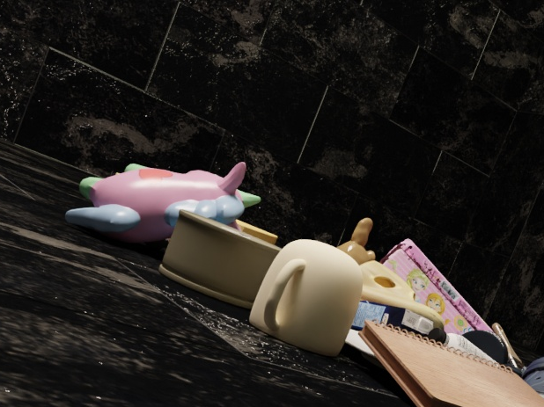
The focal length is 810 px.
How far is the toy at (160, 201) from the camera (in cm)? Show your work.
Edges: (70, 209), (252, 204)
Actual size ≈ 23.4 cm
Apparent size = √((252 - 70)² + (209 - 204)²) = 182 px
Depth = focal length · actual size / apparent size = 810 · 23.4 / 182 = 104.1 cm
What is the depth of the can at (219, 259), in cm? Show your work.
Edges: (169, 240), (264, 276)
Actual size ≈ 11.6 cm
Apparent size = √((264 - 169)² + (276 - 240)²) = 102 px
Depth = focal length · actual size / apparent size = 810 · 11.6 / 102 = 92.1 cm
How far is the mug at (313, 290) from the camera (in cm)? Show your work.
Edges: (329, 244), (292, 345)
Actual size ≈ 10.5 cm
Apparent size = √((329 - 292)² + (345 - 244)²) = 108 px
Depth = focal length · actual size / apparent size = 810 · 10.5 / 108 = 78.8 cm
